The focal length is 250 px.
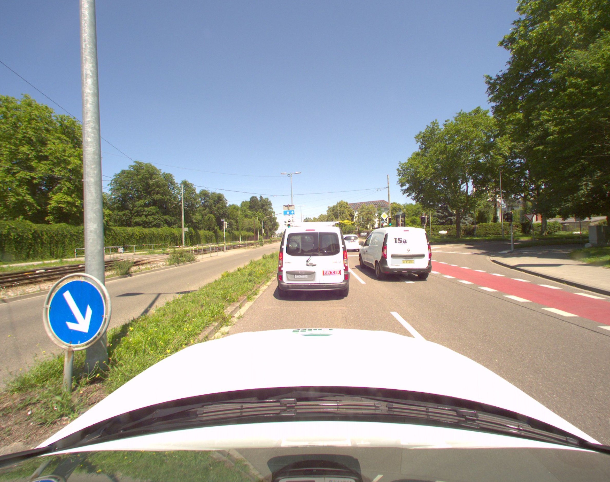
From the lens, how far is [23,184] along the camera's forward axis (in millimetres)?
22194

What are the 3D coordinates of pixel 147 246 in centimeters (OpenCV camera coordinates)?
(-2089, 72, 3354)

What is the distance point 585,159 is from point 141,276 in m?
26.1

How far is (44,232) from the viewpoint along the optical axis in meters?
20.6

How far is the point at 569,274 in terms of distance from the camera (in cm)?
803

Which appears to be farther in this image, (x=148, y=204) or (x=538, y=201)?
(x=148, y=204)

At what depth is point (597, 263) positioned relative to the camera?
957 cm

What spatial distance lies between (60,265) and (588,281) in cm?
2641

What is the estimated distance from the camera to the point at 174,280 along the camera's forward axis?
962 centimetres

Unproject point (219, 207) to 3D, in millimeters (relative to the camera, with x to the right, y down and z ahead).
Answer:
(-22382, -8678, 65838)

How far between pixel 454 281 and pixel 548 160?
17.9 metres

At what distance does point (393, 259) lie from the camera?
7944mm

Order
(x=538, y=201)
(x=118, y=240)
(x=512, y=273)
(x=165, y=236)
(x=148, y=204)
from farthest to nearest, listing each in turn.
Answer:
(x=148, y=204) → (x=165, y=236) → (x=118, y=240) → (x=538, y=201) → (x=512, y=273)

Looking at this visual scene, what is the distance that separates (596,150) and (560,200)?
3.17m

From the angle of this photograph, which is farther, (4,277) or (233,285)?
(4,277)

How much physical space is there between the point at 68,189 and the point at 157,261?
1568 cm

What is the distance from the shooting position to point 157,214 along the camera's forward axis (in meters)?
41.0

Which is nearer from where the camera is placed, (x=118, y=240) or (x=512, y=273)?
(x=512, y=273)

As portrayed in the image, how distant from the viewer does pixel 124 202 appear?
44314 mm

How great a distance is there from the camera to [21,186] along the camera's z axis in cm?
2406

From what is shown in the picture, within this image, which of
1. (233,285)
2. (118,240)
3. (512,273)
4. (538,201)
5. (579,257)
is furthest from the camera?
(118,240)

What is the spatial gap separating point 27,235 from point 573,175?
133ft

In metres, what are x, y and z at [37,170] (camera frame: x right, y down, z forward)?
(-23.19, -6.01, 21.88)
